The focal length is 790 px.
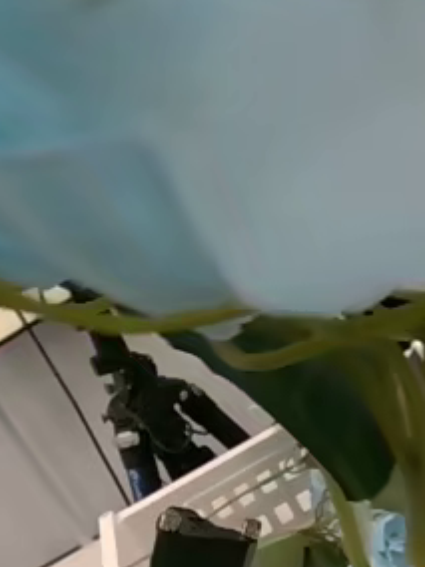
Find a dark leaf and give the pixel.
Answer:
(302, 408)

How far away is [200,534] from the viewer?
0.146 m

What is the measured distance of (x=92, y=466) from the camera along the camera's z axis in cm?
232.8

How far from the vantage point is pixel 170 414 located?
3.496ft

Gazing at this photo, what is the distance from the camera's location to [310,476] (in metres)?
0.758
